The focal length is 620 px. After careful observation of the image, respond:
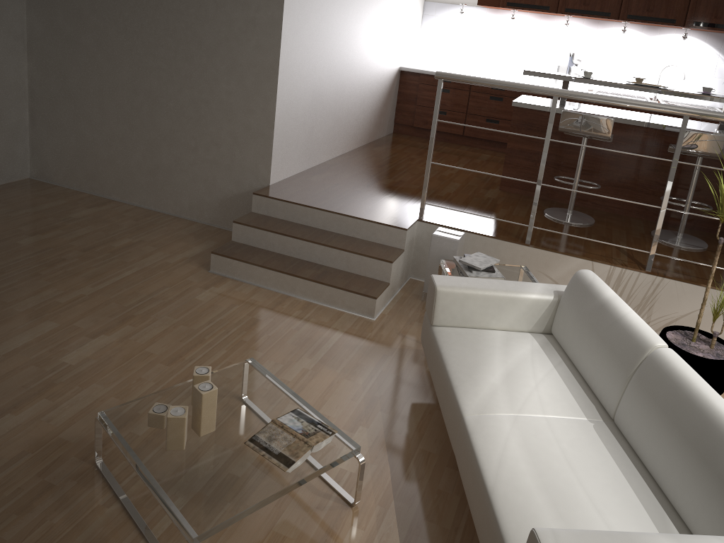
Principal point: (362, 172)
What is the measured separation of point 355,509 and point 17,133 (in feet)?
15.3

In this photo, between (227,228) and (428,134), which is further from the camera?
(428,134)

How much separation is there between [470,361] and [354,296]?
48.8 inches

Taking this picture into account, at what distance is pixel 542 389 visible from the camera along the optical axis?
2579mm

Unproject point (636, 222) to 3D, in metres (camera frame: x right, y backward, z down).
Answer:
(2.20, -4.96, 0.40)

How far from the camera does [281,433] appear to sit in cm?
229

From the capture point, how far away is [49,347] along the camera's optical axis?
3.16m

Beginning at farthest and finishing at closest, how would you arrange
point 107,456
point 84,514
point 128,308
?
1. point 128,308
2. point 107,456
3. point 84,514

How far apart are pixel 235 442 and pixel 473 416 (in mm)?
900

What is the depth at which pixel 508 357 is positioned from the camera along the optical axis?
2.80 metres

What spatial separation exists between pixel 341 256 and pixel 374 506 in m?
1.89

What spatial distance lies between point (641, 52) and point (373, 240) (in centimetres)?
440

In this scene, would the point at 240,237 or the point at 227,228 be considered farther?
the point at 227,228

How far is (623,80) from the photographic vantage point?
704cm

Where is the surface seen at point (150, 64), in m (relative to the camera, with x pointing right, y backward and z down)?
(-1.71, -4.99, -0.87)

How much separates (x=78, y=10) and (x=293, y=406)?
4.07 meters

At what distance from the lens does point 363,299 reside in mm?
3836

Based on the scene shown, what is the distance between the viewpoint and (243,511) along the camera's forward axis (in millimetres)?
1982

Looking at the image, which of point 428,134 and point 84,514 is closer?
point 84,514

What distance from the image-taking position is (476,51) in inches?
298

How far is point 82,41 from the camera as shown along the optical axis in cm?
520

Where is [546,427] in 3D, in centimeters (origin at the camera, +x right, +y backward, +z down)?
(69, -233, 96)

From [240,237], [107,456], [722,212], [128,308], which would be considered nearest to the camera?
[107,456]
